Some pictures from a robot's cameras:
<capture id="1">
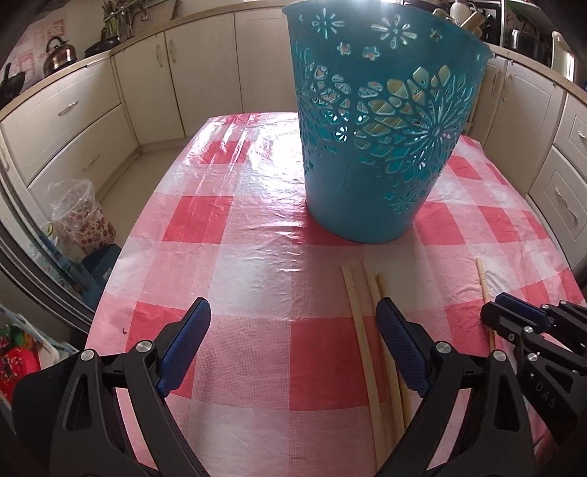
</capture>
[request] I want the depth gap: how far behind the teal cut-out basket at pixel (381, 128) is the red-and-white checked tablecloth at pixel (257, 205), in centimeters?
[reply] Roughly 10.1 cm.
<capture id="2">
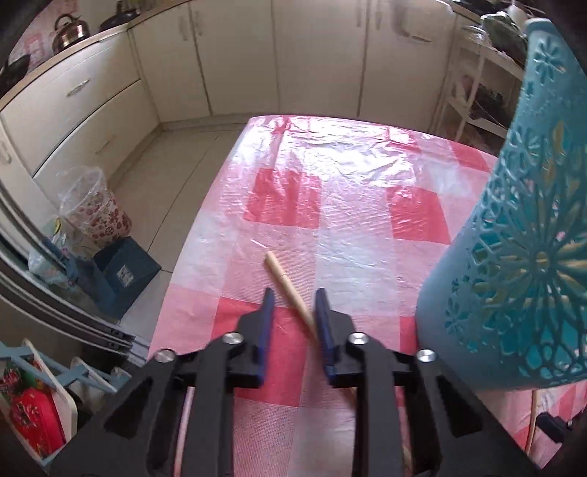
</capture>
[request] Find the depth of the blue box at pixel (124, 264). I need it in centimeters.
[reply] Roughly 62.0 cm.
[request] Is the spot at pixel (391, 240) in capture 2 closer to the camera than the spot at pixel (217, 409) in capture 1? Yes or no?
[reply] No.
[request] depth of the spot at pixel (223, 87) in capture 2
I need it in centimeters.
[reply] Roughly 87.3 cm.
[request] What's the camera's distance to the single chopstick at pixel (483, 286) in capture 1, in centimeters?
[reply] Roughly 13.5 cm.
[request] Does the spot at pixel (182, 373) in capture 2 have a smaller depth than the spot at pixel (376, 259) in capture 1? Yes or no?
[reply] Yes.
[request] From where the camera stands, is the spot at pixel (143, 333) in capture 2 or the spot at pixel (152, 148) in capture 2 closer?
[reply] The spot at pixel (143, 333) in capture 2.
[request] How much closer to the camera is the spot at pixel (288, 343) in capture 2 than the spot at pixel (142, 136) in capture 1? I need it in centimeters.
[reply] 95.9 cm.
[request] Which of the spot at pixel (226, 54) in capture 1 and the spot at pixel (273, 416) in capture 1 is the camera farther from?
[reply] The spot at pixel (226, 54) in capture 1.
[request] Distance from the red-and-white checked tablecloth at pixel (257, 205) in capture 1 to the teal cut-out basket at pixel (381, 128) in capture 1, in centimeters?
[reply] Roughly 12.7 cm.
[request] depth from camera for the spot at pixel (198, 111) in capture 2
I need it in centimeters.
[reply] Roughly 99.5 cm.
